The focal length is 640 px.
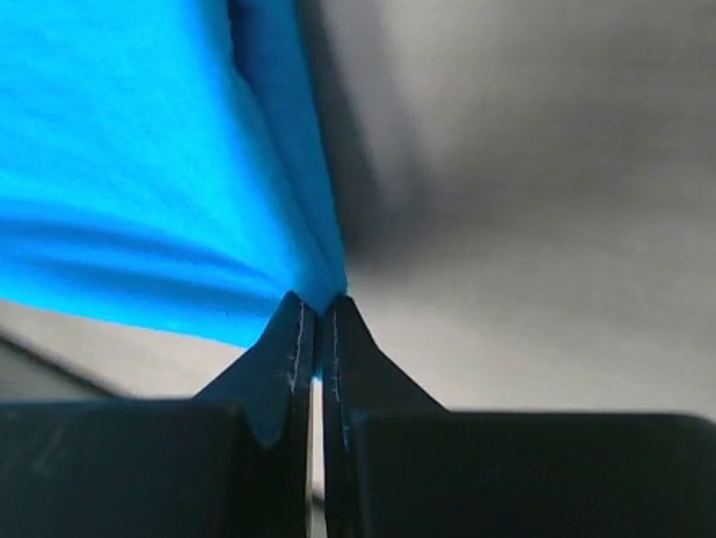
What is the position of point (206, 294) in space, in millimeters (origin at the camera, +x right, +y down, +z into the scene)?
(-40, 7, 169)

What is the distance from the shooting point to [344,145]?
14.1cm

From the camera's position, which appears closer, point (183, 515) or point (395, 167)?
point (183, 515)

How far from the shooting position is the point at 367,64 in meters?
0.12

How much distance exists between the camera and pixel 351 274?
0.544 ft

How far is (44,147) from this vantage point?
0.557ft

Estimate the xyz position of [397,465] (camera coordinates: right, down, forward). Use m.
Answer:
(0.002, 0.010, 0.034)

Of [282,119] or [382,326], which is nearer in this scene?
[282,119]

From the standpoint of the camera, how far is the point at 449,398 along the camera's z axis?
0.17 metres

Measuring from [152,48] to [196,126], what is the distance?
0.02 meters

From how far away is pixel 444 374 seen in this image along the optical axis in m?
0.17

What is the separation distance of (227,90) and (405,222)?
0.160ft

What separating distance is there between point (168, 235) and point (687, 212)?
118 mm

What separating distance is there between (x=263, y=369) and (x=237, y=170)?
5.7 centimetres

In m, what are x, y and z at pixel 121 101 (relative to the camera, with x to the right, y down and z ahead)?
(-0.057, -0.040, 0.149)

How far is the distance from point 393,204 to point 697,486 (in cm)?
11.3

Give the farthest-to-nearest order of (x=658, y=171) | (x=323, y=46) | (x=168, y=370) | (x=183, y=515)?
1. (x=168, y=370)
2. (x=323, y=46)
3. (x=658, y=171)
4. (x=183, y=515)

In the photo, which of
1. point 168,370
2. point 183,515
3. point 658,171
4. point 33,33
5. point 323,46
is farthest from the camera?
point 168,370

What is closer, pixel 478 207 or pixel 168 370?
pixel 478 207

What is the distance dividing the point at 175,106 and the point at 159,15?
0.066 ft

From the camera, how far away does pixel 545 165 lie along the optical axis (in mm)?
118

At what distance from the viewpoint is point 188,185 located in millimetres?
150

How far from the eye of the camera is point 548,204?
12.2 cm
